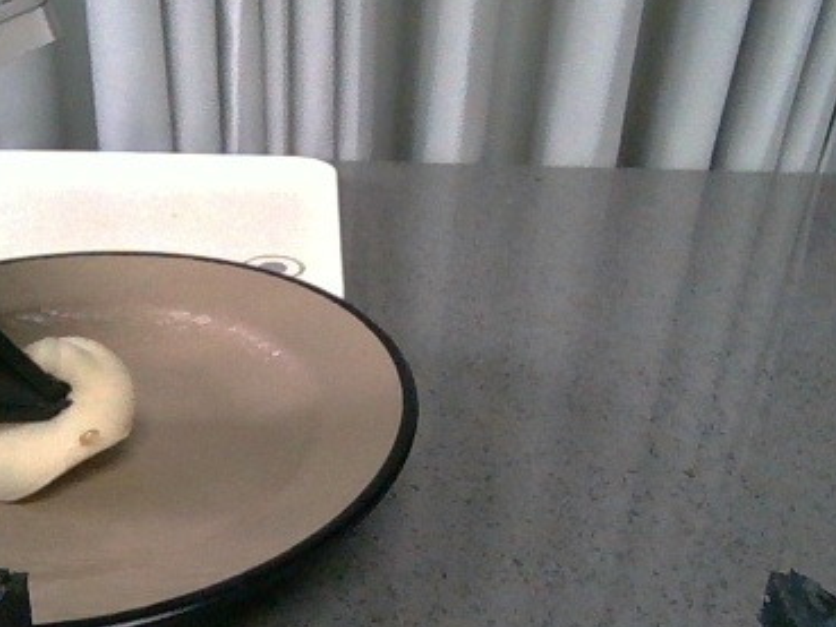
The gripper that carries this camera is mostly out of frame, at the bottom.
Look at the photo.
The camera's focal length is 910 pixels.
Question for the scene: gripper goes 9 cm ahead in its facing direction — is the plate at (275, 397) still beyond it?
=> yes
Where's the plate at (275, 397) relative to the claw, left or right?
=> left
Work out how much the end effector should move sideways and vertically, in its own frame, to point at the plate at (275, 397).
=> left 1.9 cm, down 9.6 cm
